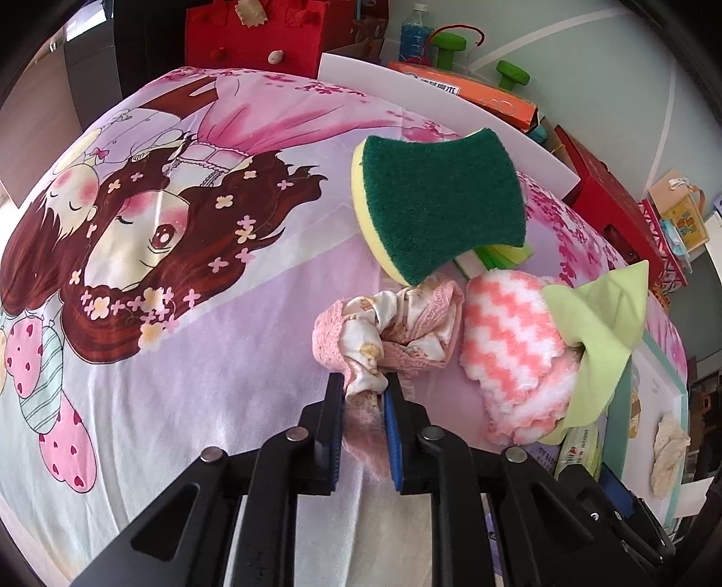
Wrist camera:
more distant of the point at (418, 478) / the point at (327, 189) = the point at (327, 189)
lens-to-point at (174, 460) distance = 9.7 cm
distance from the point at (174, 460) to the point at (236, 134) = 24.5 cm
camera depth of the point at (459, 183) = 12.4 cm
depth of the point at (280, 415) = 12.0 cm
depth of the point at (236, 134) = 18.9 cm
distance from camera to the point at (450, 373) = 15.0 cm
